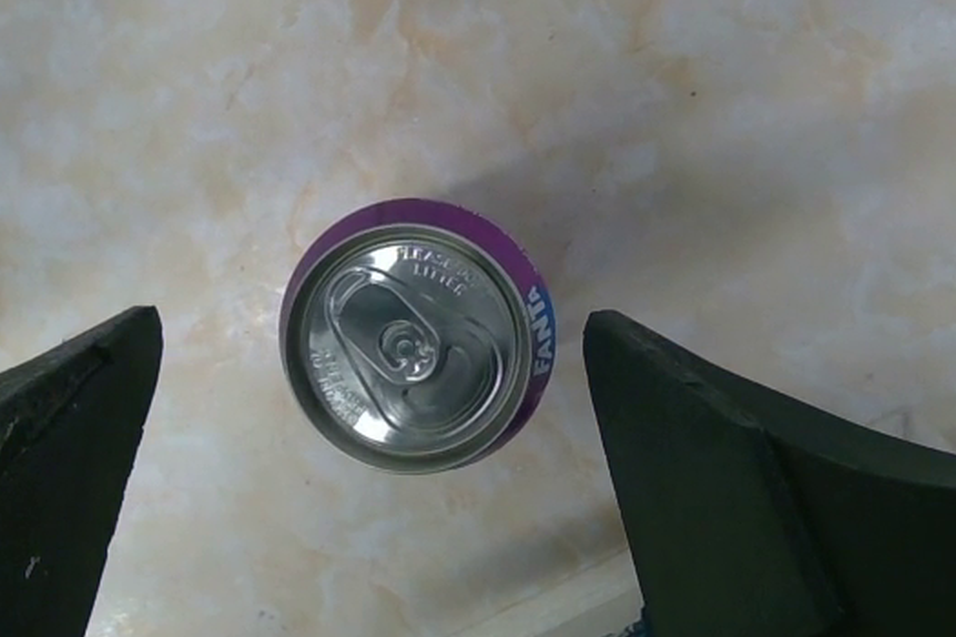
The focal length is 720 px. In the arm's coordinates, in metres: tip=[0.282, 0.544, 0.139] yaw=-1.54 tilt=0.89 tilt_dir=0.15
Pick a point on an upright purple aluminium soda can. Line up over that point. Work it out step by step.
Upright purple aluminium soda can: at (416, 357)
Going straight down, the gripper lands at: (376, 315)
Offset right in the image ≈ 0.009 m
Offset up in the image ≈ -0.008 m
Image right, in the arm's axes = (cos(yaw), sin(yaw)) = (cos(-1.54), sin(-1.54)) = (0.031, -1.000)
Image up, in the arm's axes = (-sin(yaw), cos(yaw)) = (1.000, 0.031)
Move = offset right · image right + offset up · image up = 0.009 · (0.031, -1.000) + (-0.008) · (1.000, 0.031) = (-0.008, -0.009) m
Target = tip + move = (0.282, 0.544) + (-0.008, -0.009) = (0.274, 0.535) m
Distance to move = √((-0.008)² + (-0.009)²) = 0.012 m
Lined up to begin with (within 0.02 m)? 0.012 < 0.02, so yes
